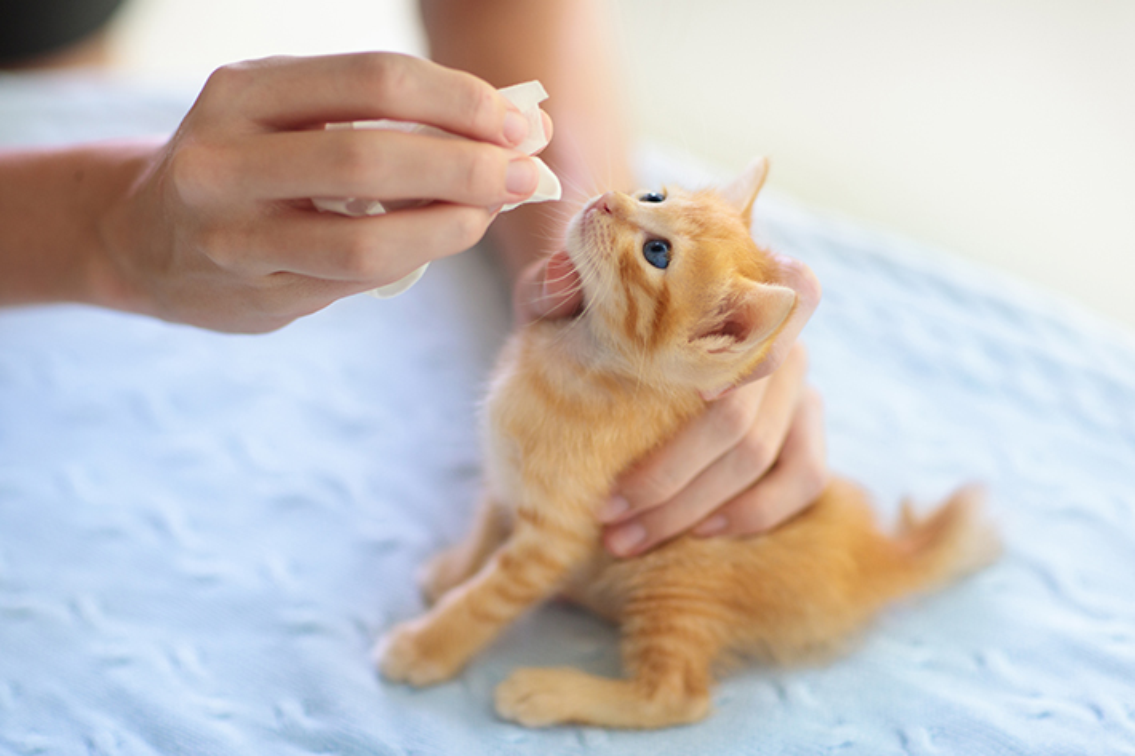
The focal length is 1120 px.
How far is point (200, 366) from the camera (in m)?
0.423
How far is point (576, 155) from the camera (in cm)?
43.0
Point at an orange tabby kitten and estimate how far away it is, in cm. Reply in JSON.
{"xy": [617, 416], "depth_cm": 32.2}
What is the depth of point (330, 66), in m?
0.250
